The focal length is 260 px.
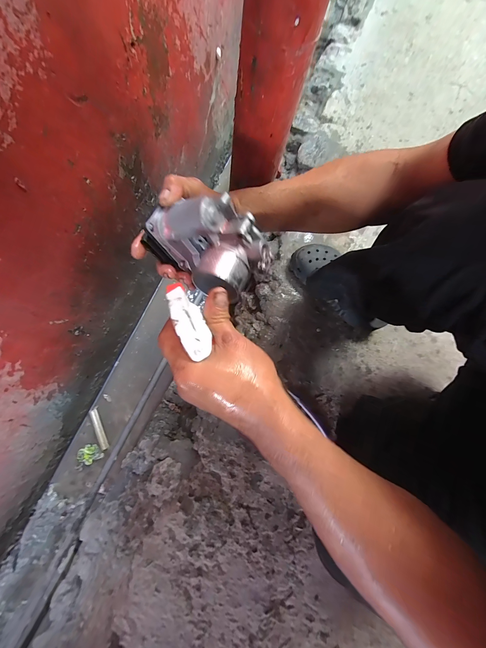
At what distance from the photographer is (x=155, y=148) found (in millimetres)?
638

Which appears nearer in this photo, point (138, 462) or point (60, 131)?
point (60, 131)

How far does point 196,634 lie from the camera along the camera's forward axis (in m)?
0.508

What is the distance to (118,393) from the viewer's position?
0.982 meters

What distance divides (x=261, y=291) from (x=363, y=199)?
37.2 centimetres

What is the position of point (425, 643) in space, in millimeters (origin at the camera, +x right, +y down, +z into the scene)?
(121, 211, 169)

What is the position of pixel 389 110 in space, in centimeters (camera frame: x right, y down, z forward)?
(45.9, -67.0, 80.3)

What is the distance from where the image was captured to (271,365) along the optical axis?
0.725ft

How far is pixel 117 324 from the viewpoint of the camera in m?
0.851

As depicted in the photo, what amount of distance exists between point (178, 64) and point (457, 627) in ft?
3.039

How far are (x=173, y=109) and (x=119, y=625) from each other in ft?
3.758

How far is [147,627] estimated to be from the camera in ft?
1.639

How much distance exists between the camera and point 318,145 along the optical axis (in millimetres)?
757

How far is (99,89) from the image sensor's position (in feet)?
1.406

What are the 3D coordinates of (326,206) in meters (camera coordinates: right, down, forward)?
(0.109, -0.154, 0.336)

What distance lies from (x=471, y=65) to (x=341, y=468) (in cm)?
136.3

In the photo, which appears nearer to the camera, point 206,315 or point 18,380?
point 206,315

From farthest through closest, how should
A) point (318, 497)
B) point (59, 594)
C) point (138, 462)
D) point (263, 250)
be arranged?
point (59, 594)
point (138, 462)
point (263, 250)
point (318, 497)

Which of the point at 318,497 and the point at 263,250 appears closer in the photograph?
the point at 318,497

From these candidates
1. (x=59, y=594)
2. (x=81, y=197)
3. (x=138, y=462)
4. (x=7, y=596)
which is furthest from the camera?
(x=7, y=596)

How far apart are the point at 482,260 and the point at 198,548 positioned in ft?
2.204

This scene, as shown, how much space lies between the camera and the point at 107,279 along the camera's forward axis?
692 mm

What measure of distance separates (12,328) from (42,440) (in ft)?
1.411
